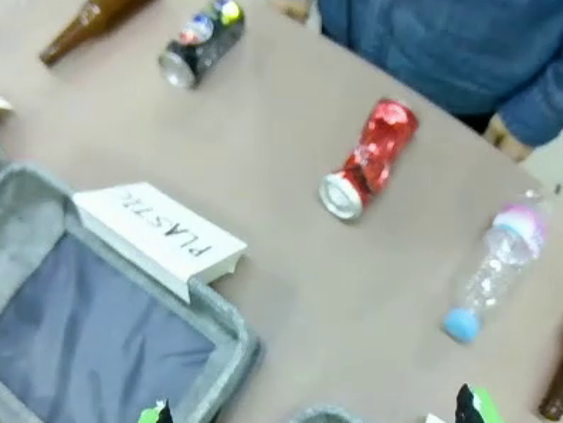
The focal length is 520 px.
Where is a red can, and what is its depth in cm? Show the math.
Position in the image: (369, 155)
Opposite edges: (353, 149), (390, 175)
Apparent span = sqrt((390 - 353)**2 + (175 - 149)**2) = 45 px
Actual span ~ 4.5 cm
Distance = focal length * actual span / apparent span = 520 * 4.5 / 45 = 52.0 cm
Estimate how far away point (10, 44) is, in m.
0.545
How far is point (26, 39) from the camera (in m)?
0.549
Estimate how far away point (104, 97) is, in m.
0.528
